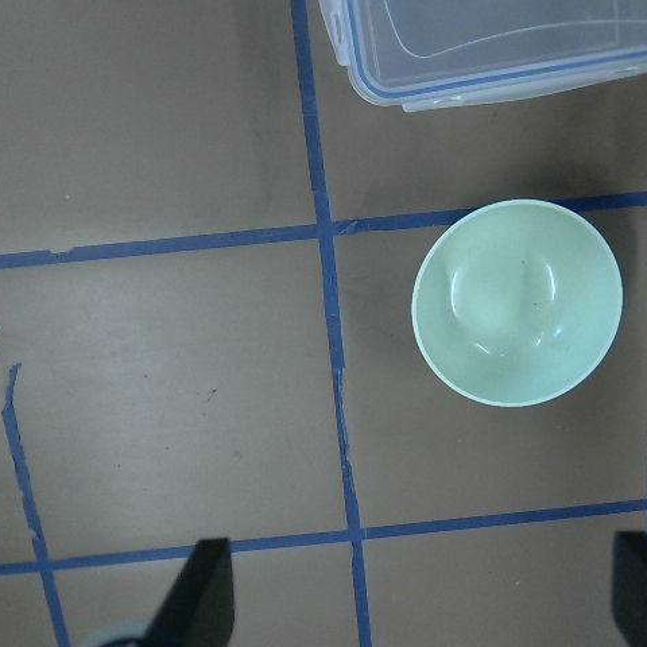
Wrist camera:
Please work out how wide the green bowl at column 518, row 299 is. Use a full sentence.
Side to side, the width of the green bowl at column 518, row 299 is about 13.5 centimeters.
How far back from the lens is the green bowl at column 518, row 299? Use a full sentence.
The range from the camera to the green bowl at column 518, row 299 is 45.3 centimeters.
